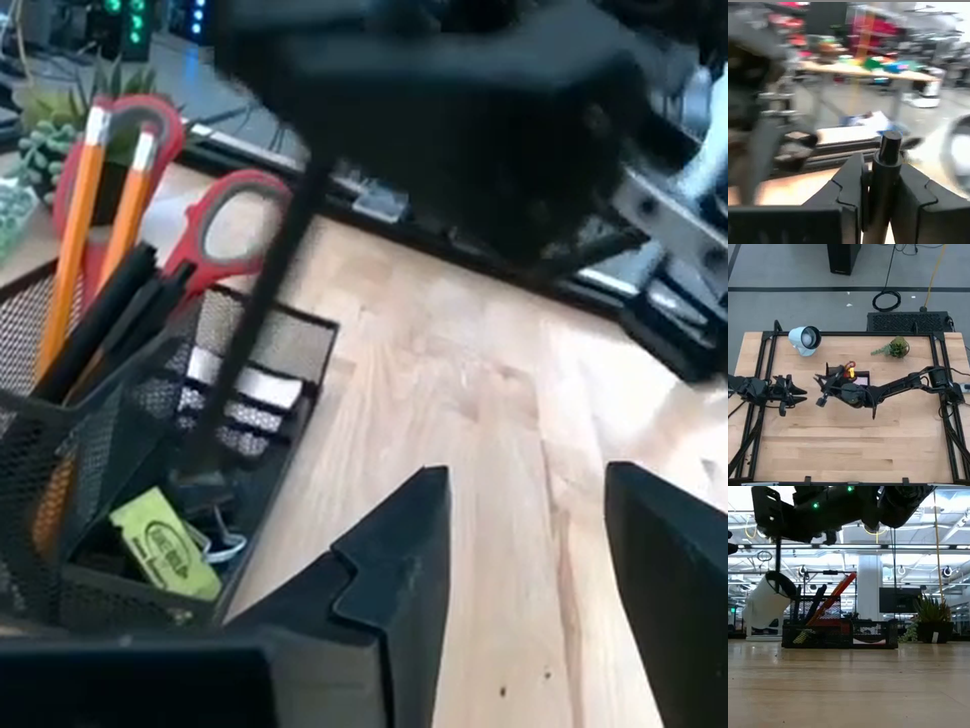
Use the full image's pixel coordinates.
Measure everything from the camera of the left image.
**up or down in the picture so the gripper points at the orange pencils located at (x=81, y=199)**
In the picture, up.

**Relative to the hand, does the orange pencils located at (x=81, y=199) fall on the left or right?**
The orange pencils located at (x=81, y=199)? left.

**How much approach distance remains between the fingertips and the orange pencils located at (x=81, y=199)? In centimetres, please.**
14.2 centimeters.

